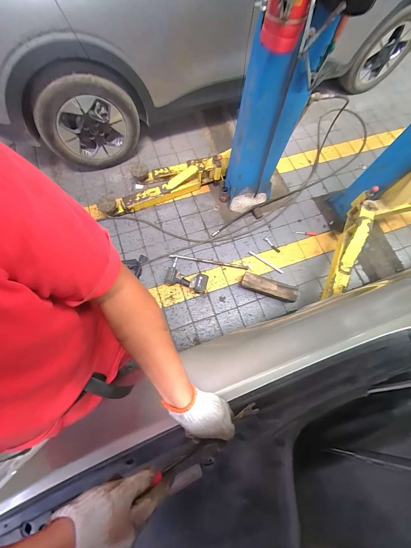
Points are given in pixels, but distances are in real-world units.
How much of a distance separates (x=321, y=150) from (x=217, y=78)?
964mm

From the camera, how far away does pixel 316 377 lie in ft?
1.51

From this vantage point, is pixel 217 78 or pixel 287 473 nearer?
pixel 287 473

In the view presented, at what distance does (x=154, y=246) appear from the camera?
5.323 ft

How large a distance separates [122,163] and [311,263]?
1.83 meters

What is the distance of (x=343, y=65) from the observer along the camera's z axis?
157.3cm

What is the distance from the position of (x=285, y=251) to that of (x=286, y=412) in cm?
127.9

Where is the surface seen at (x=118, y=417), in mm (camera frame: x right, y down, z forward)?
(-202, 334, 515)

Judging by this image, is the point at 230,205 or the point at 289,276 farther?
the point at 230,205

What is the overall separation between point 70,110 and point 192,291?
1527mm

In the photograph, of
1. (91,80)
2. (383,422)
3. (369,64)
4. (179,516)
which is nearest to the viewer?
(179,516)

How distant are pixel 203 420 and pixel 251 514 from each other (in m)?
0.21

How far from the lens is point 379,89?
1.96m

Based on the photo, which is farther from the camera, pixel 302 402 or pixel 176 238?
pixel 176 238

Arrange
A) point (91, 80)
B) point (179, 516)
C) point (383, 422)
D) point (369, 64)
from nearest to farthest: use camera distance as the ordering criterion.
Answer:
point (179, 516) < point (383, 422) < point (91, 80) < point (369, 64)

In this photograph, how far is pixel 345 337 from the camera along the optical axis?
49.3cm

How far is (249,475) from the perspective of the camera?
422mm

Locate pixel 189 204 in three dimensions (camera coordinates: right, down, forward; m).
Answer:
(-0.126, -0.548, 1.746)

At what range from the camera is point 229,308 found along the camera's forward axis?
1.46 m

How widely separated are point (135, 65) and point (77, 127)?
607 millimetres

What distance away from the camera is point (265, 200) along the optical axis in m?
1.69

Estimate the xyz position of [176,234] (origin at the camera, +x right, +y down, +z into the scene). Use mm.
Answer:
(-217, -297, 1652)

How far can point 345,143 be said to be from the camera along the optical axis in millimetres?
1827
